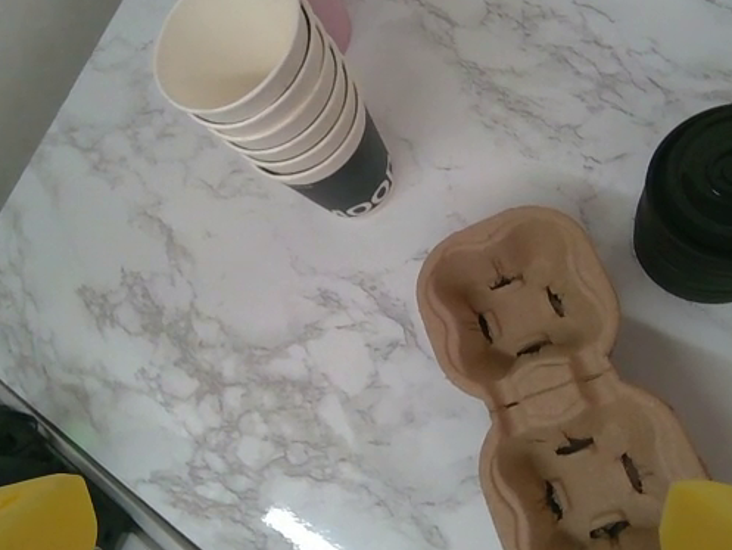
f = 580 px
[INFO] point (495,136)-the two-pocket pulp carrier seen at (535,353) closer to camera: the two-pocket pulp carrier seen at (535,353)
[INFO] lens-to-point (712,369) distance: 35 cm
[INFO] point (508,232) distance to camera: 34 cm
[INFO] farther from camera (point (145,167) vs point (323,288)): point (145,167)
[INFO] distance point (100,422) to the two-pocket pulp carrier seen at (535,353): 38 cm
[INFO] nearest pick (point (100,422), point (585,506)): point (585,506)
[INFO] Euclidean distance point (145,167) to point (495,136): 34 cm
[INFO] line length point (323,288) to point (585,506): 24 cm
